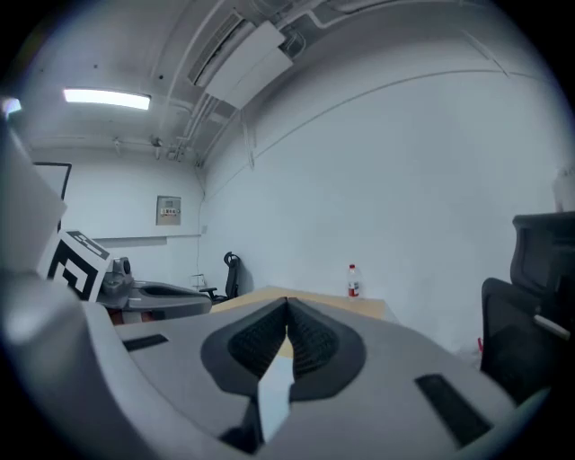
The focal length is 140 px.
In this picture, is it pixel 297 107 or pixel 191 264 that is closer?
pixel 297 107

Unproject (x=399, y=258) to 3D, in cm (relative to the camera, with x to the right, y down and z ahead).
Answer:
(61.8, 16.0, 63.4)

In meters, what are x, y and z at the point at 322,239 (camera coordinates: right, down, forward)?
(0.235, 0.067, 0.943)

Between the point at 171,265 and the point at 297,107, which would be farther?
the point at 171,265

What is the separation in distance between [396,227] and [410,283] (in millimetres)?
331

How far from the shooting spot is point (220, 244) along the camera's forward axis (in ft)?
6.600

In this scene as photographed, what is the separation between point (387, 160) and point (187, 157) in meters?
3.471

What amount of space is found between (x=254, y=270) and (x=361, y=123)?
5.447ft

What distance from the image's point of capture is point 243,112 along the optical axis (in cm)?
153.9

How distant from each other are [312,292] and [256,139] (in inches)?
70.32

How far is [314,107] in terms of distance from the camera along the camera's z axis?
0.952 metres

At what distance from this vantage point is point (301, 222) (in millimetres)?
1057

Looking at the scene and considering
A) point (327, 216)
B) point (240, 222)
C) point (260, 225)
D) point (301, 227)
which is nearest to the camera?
point (327, 216)

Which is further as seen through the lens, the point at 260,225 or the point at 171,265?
the point at 171,265

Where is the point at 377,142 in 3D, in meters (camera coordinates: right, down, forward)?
(0.558, -0.558, 0.680)

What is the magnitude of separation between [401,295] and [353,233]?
18.85 inches

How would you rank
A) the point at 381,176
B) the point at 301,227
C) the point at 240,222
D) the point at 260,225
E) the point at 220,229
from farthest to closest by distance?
the point at 220,229
the point at 240,222
the point at 260,225
the point at 301,227
the point at 381,176

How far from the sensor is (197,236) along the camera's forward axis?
250.7 cm

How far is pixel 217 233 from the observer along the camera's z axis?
2.066 meters

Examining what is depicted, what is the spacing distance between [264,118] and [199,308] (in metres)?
1.981

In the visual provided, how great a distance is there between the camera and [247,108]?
1.727m

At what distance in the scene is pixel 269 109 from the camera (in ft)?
4.420

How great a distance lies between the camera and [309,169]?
1.004 metres
